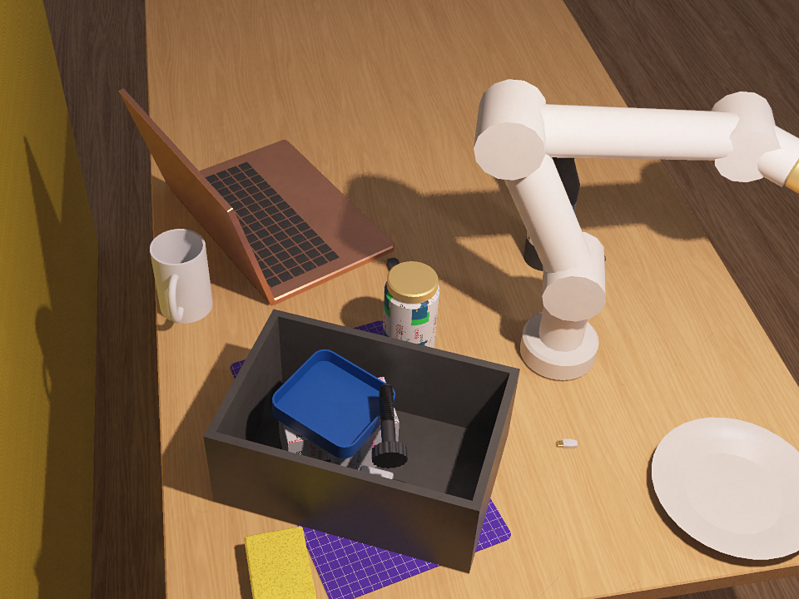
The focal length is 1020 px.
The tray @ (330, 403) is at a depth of 1.2 meters.
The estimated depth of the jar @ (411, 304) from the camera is 1.2 meters.
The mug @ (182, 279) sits 1.3 meters from the camera.
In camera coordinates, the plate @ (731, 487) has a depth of 1.2 meters.
